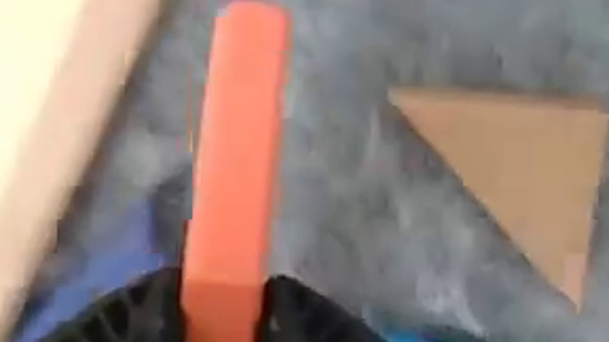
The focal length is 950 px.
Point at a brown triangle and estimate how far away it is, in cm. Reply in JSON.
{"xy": [525, 153], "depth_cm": 15.3}
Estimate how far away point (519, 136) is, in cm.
15.3
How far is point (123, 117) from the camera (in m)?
0.16
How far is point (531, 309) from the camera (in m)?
0.17
